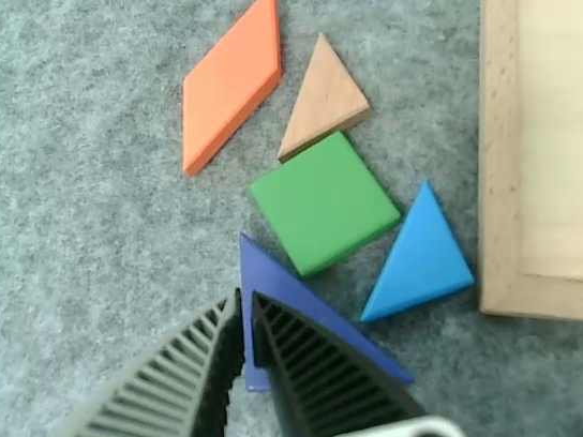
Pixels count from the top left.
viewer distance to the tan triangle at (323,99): 16.2 centimeters
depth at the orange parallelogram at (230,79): 16.9 centimeters
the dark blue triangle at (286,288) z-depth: 13.9 centimeters
